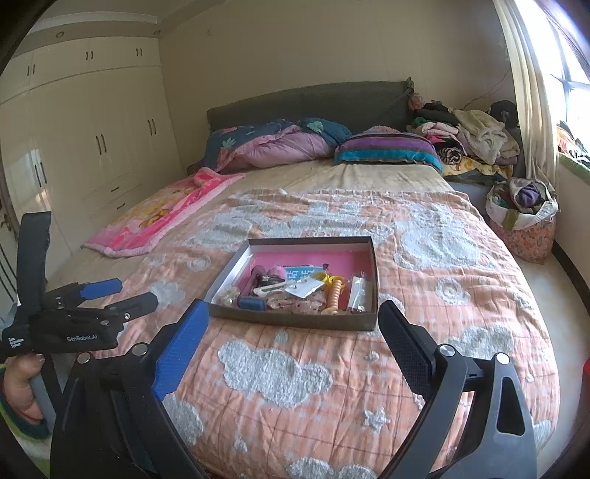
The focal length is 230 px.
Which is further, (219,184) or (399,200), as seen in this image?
(219,184)

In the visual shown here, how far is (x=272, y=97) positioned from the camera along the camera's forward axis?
1.97 m

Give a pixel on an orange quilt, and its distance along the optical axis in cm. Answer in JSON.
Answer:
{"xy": [332, 405], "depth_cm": 23.1}

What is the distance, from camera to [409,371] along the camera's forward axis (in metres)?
0.07

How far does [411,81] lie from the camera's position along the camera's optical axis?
59.11 inches

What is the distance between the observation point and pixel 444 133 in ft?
3.99

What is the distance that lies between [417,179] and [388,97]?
130.6cm

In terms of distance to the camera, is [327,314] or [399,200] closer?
[327,314]

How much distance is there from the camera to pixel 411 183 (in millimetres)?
846

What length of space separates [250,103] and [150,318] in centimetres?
230.4

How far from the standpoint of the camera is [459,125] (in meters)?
1.23

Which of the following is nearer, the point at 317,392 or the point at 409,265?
the point at 317,392

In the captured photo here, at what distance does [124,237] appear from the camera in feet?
2.68

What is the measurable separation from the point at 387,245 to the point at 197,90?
2881 mm

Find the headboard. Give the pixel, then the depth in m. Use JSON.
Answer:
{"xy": [313, 101], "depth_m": 1.850}

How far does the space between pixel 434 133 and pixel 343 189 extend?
1081 mm

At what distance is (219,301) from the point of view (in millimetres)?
414

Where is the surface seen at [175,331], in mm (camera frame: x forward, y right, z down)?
(84, -52, 40)

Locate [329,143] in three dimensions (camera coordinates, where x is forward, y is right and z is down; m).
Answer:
(1.339, 0.233, -0.625)
